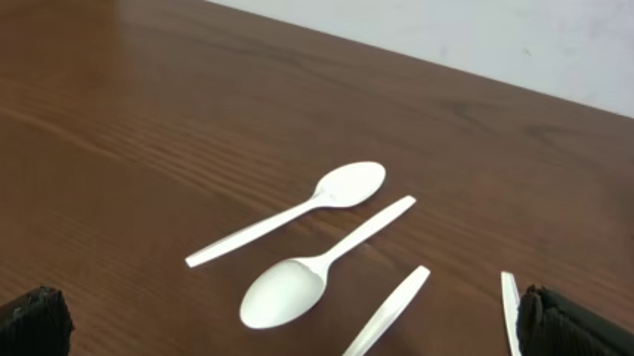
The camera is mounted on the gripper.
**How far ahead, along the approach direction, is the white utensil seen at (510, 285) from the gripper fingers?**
0.174 metres

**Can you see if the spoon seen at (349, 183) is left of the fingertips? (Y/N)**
N

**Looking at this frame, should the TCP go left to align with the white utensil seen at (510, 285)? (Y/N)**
N

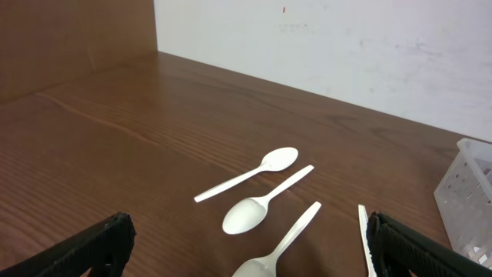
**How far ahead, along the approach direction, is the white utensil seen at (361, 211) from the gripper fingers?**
0.175 metres

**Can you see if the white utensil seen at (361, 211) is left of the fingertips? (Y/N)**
N

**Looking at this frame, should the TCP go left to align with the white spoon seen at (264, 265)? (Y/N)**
N

